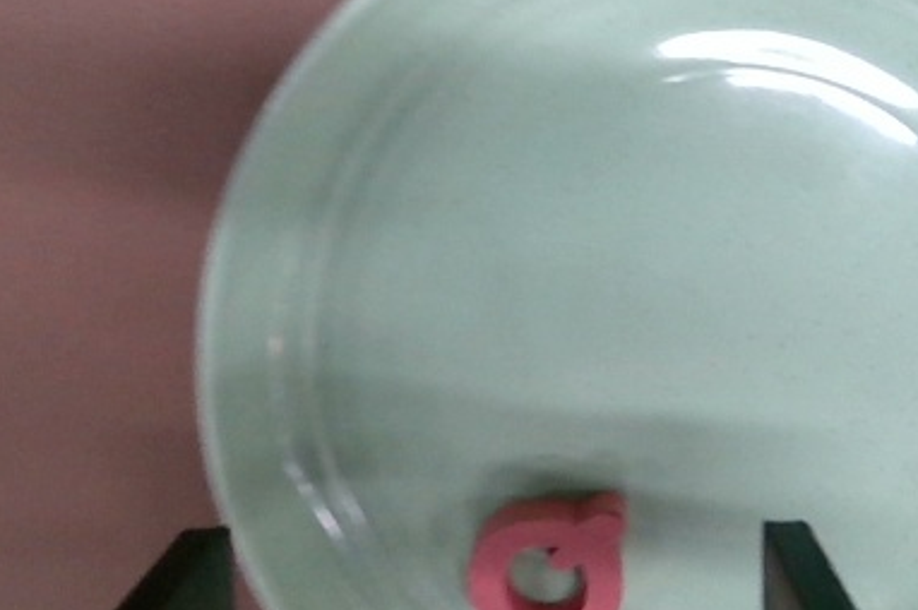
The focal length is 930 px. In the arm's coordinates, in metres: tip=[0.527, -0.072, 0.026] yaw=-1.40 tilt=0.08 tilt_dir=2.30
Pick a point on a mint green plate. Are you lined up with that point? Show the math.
Mint green plate: at (746, 229)
Where the gripper would land: (515, 469)
Error right in the image ≈ 0.046 m
Error up in the image ≈ 0.051 m
Image right, in the arm's axes = (cos(yaw), sin(yaw)) = (cos(-1.40), sin(-1.40)) = (0.170, -0.985)
Image up, in the arm's axes = (-sin(yaw), cos(yaw)) = (0.985, 0.170)
Move = error right × image right + error up × image up = 0.046 × (0.170, -0.985) + 0.051 × (0.985, 0.170) = (0.058, -0.037) m
Target = tip + move = (0.527, -0.072) + (0.058, -0.037) = (0.585, -0.109) m
Length of the move = √(0.058² + (-0.037)²) = 0.069 m
Lined up (within 0.02 m)? 0.069 ≥ 0.02, so no
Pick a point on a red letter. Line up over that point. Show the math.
Red letter: at (549, 575)
Where the gripper would land: (515, 469)
Error right in the image ≈ 0.006 m
Error up in the image ≈ -0.023 m
Image right, in the arm's axes = (cos(yaw), sin(yaw)) = (cos(-1.40), sin(-1.40)) = (0.170, -0.985)
Image up, in the arm's axes = (-sin(yaw), cos(yaw)) = (0.985, 0.170)
Move = error right × image right + error up × image up = 0.006 × (0.170, -0.985) + (-0.023) × (0.985, 0.170) = (-0.022, -0.010) m
Target = tip + move = (0.527, -0.072) + (-0.022, -0.010) = (0.505, -0.082) m
Length of the move = √((-0.022)² + (-0.010)²) = 0.024 m
Lined up to begin with (within 0.02 m)? 0.024 ≥ 0.02, so no
